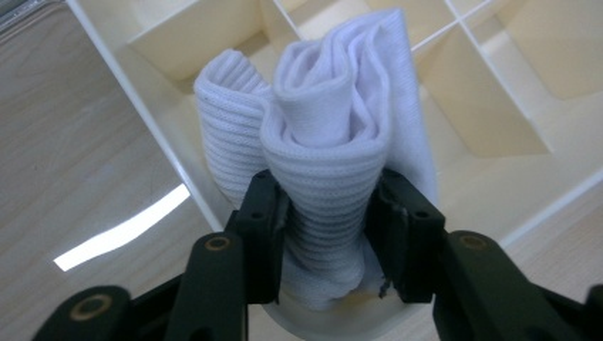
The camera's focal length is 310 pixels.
**Question:** What's the depth to the spot at 161,205?
**Answer:** The camera sees the spot at 161,205 at a depth of 6.4 inches.

**Question:** Give the 3D distance separating the spot at 134,220 and the spot at 566,43.
**Answer:** The spot at 134,220 and the spot at 566,43 are 9.2 inches apart.

**Question:** Which is at less depth: the spot at 566,43 or the spot at 178,24?
**Answer:** Checking the spot at 566,43 against the spot at 178,24, the one with less depth is the spot at 178,24.

**Question:** What distance separates the spot at 477,125 from the camera?
**Answer:** The distance between the lens and the spot at 477,125 is 5.8 inches.

**Question:** Find the depth of the spot at 134,220.
**Answer:** Seen from the camera, the spot at 134,220 lies at a depth of 6.4 inches.

**Question:** what depth is the spot at 285,33 at
**Answer:** The camera sees the spot at 285,33 at a depth of 5.3 inches.

**Question:** depth from camera for the spot at 428,120
**Answer:** In this image, the depth of the spot at 428,120 is roughly 6.6 inches.

**Question:** what is distance between the spot at 161,205 and the spot at 428,120
**Answer:** The real-world distance between the spot at 161,205 and the spot at 428,120 is approximately 5.9 inches.

